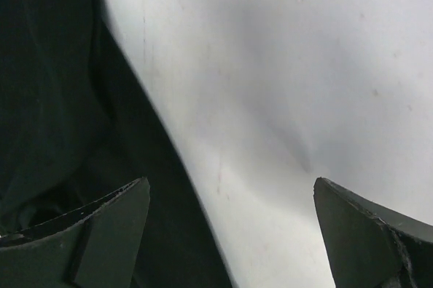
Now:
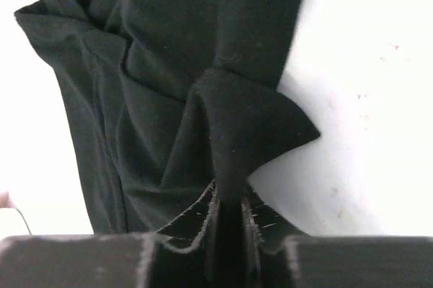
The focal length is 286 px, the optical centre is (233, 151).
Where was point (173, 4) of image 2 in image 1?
out of view
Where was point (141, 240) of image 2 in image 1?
on the gripper
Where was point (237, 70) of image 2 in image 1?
out of view
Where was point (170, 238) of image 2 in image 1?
on the gripper
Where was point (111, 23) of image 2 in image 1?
out of view
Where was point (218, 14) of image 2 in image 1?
out of view
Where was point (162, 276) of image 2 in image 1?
on the gripper
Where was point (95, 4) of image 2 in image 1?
out of view
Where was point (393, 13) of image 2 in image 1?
out of view
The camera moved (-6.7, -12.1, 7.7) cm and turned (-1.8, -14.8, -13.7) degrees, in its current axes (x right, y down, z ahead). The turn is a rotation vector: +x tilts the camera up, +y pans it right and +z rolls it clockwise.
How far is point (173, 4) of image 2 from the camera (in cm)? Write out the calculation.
In image 1: out of view, so can't triangulate
Depth by eye ≈ 15.5 cm
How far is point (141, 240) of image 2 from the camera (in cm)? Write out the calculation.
In image 1: it moves with the camera, so can't triangulate
Depth by eye ≈ 3.5 cm
